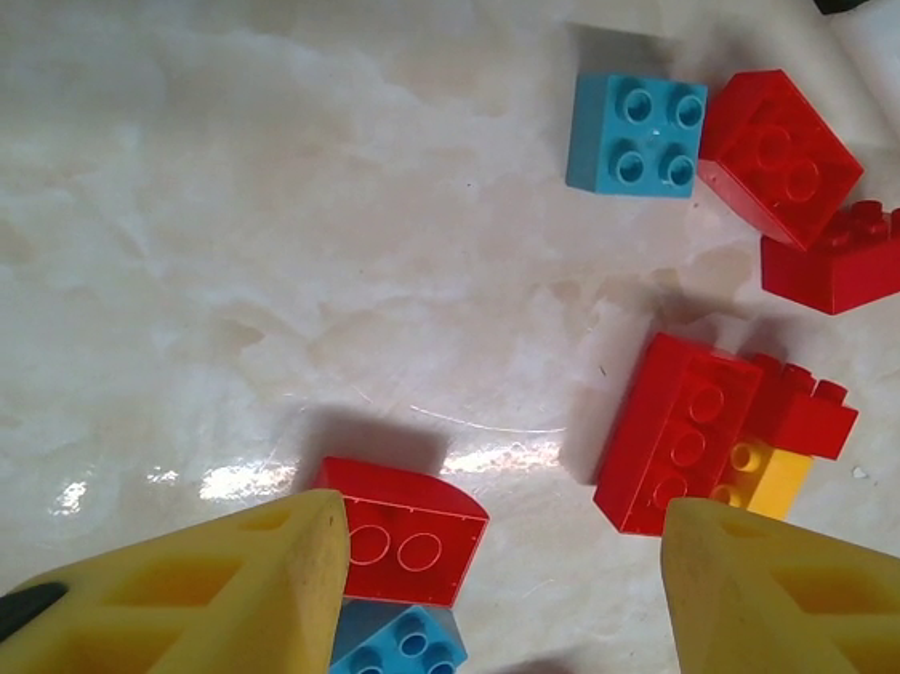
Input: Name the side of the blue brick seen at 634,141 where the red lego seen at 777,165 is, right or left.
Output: Right
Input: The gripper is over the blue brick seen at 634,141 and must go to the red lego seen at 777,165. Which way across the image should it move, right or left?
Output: Right
